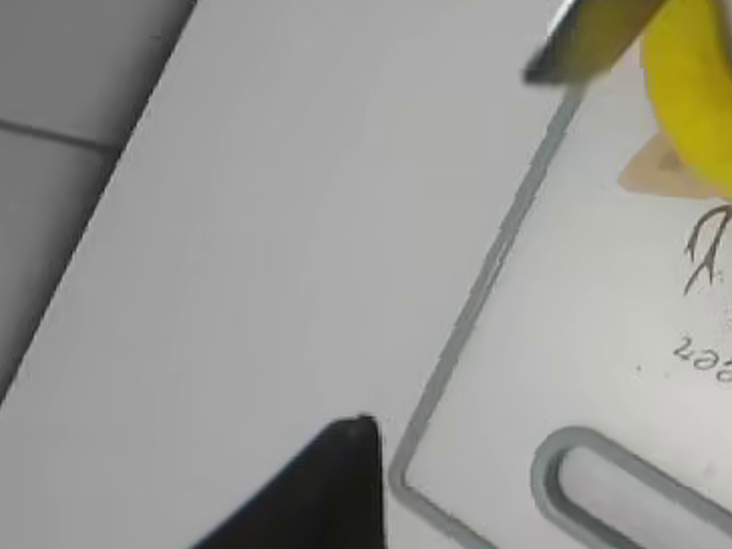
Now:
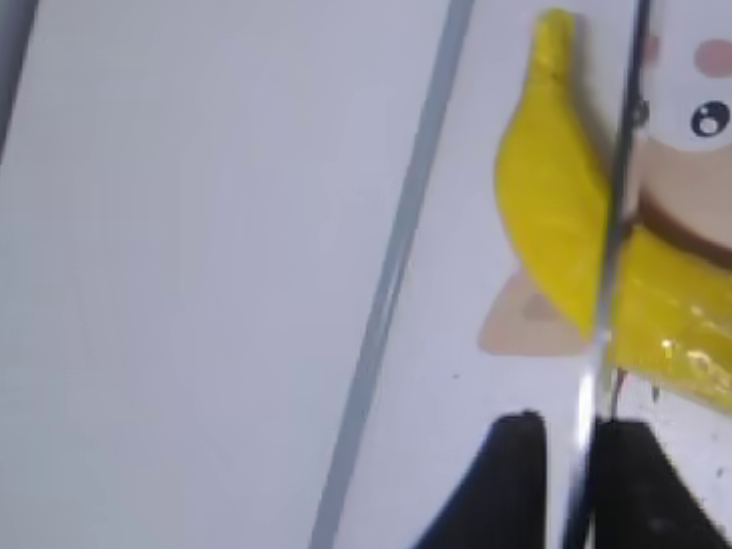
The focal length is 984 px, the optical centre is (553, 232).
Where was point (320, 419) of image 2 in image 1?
[487, 221]
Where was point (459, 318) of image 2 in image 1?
[611, 161]
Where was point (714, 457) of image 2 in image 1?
out of view
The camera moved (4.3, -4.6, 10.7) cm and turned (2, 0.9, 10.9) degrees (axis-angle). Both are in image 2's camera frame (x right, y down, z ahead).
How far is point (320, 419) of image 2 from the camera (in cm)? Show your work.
Match in image 1: (487, 221)
Lens distortion: small
Corrected for the turn = (487, 221) rotated by (-2, -0.9, -10.9) degrees = (474, 269)
Shift in x = 474 - 320 = 154 px
Pixels from centre = 474 - 553 = -79 px
Depth = (focal length * move right - pixels from centre * move ahead) / shift = (984 * 4.3 - (-79) * 10.7) / 154 = (4231.2 - (-845.3)) / 154 = 5076.5 / 154 = 33.0 cm
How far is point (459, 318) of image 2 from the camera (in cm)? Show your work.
Match in image 1: (611, 161)
Lens distortion: small
Corrected for the turn = (611, 161) rotated by (-2, -0.9, -10.9) degrees = (584, 187)
Shift in y = 187 - 318 = -131 px
Pixels from centre = 187 - 232 = -45 px
Depth = (focal length * move down - pixels from centre * move ahead) / shift = (984 * (-4.6) - (-45) * 10.7) / (-131) = (-4526.4 - (-481.5)) / (-131) = -4044.9 / (-131) = 30.9 cm
